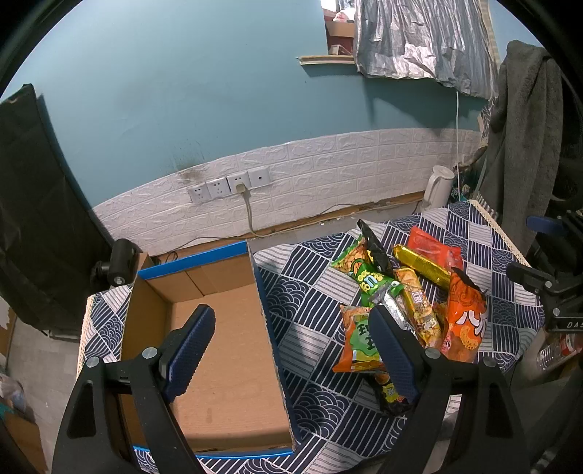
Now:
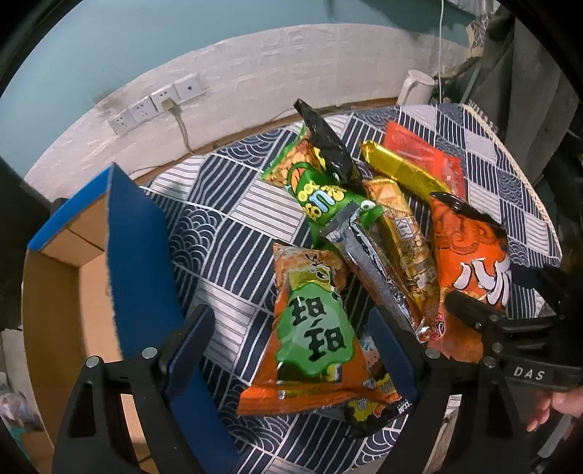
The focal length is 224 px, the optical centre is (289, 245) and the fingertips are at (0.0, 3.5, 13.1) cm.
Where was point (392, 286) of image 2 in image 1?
[409, 327]
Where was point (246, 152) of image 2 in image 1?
[322, 247]
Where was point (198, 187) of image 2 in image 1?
[290, 266]
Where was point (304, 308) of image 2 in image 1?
[365, 328]
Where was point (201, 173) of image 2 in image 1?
[292, 257]
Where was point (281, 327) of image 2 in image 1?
[352, 338]
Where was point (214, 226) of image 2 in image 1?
[304, 292]
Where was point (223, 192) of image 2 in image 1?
[308, 271]
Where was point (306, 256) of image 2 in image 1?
[363, 309]
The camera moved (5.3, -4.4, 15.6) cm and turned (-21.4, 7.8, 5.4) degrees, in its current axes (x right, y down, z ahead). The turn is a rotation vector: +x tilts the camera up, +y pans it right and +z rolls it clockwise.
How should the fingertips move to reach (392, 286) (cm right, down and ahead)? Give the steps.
Match in image 1: (409, 327)
Lens distortion: too large to triangulate
Depth ≈ 17.0 cm
Right of the camera ≈ 8.5 cm
Down from the camera ≈ 3.4 cm
Offset = (right, down, depth) − fingertips = (8.5, 3.4, 17.0) − (0.0, 3.5, 13.1) = (8.5, -0.1, 3.9) cm
Is that point where the fingertips would close? no
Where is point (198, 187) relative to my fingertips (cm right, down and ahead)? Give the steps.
Match in image 1: (290, 266)
Lens distortion: too large to triangulate
Depth ≈ 25.5 cm
Right of the camera ≈ -11.4 cm
Down from the camera ≈ -7.3 cm
Offset = (right, down, depth) − fingertips = (-11.4, -7.3, 25.5) − (0.0, 3.5, 13.1) = (-11.4, -10.8, 12.4) cm
Is that point where the fingertips would close? no
